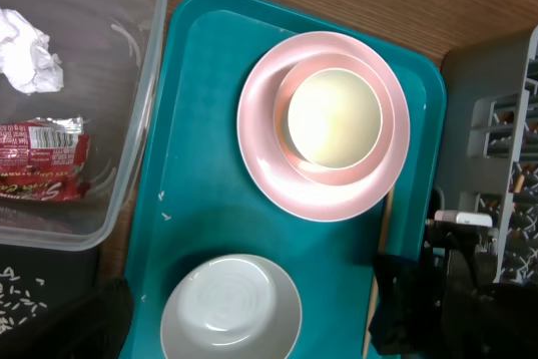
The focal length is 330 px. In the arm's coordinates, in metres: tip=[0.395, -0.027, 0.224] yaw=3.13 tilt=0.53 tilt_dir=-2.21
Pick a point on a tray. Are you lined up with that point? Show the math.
Tray: at (224, 220)
Spot straight below the gripper: (211, 205)
Error right in the picture ≈ 0.013 m
Error up in the picture ≈ -0.014 m
Picture right, in the arm's axes = (cos(yaw), sin(yaw)) = (cos(3.13), sin(3.13)) = (-1.000, 0.012)
Picture up, in the arm's axes = (-sin(yaw), cos(yaw)) = (-0.012, -1.000)
Move = error right · picture right + error up · picture up = 0.013 · (-1.000, 0.012) + (-0.014) · (-0.012, -1.000) = (-0.013, 0.014) m
Goal = tip + move = (0.395, -0.027) + (-0.013, 0.014) = (0.382, -0.013) m
Distance to move = √((-0.013)² + 0.014²) = 0.019 m
Lined up (within 0.02 m)? 0.019 < 0.02, so yes
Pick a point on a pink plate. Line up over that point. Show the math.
Pink plate: at (316, 202)
Spot straight below the gripper: (211, 205)
Error right in the picture ≈ 0.104 m
Error up in the picture ≈ 0.003 m
Picture right, in the arm's axes = (cos(yaw), sin(yaw)) = (cos(3.13), sin(3.13)) = (-1.000, 0.012)
Picture up, in the arm's axes = (-sin(yaw), cos(yaw)) = (-0.012, -1.000)
Move = error right · picture right + error up · picture up = 0.104 · (-1.000, 0.012) + 0.003 · (-0.012, -1.000) = (-0.104, -0.002) m
Goal = tip + move = (0.395, -0.027) + (-0.104, -0.002) = (0.291, -0.029) m
Distance to move = √((-0.104)² + (-0.002)²) = 0.104 m
Lined up before the move (within 0.02 m)? 0.104 ≥ 0.02, so no
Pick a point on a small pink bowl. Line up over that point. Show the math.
Small pink bowl: at (343, 177)
Spot straight below the gripper: (211, 205)
Error right in the picture ≈ 0.114 m
Error up in the picture ≈ 0.028 m
Picture right, in the arm's axes = (cos(yaw), sin(yaw)) = (cos(3.13), sin(3.13)) = (-1.000, 0.012)
Picture up, in the arm's axes = (-sin(yaw), cos(yaw)) = (-0.012, -1.000)
Move = error right · picture right + error up · picture up = 0.114 · (-1.000, 0.012) + 0.028 · (-0.012, -1.000) = (-0.114, -0.027) m
Goal = tip + move = (0.395, -0.027) + (-0.114, -0.027) = (0.281, -0.054) m
Distance to move = √((-0.114)² + (-0.027)²) = 0.117 m
Lined up before the move (within 0.02 m)? 0.117 ≥ 0.02, so no
